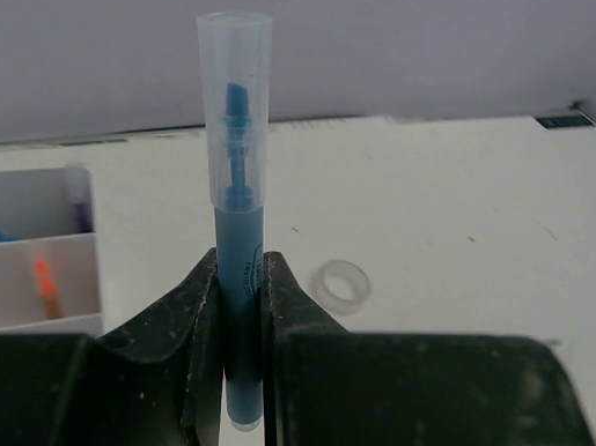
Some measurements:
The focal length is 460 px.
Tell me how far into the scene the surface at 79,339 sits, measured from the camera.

3.9cm

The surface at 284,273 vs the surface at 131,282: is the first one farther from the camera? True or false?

false

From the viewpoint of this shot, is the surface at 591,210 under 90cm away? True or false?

true

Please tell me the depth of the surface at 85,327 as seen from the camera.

28.9cm

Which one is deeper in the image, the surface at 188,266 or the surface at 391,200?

the surface at 391,200

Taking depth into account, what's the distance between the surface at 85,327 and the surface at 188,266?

15.1cm

